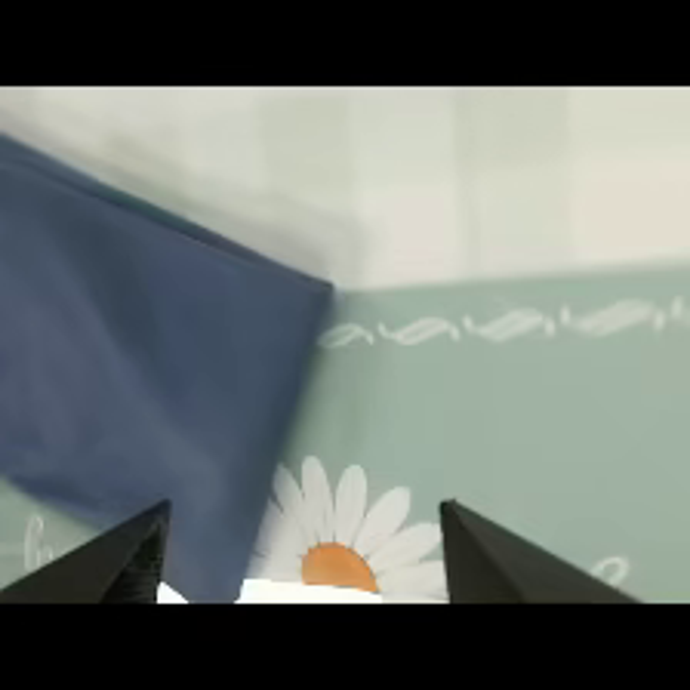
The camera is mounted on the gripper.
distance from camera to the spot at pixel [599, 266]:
0.25m
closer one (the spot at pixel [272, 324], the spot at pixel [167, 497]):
The spot at pixel [272, 324]
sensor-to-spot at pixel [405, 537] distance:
0.31m
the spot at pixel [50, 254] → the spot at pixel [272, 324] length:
0.13m
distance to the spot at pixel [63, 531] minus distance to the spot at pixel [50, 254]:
0.07m
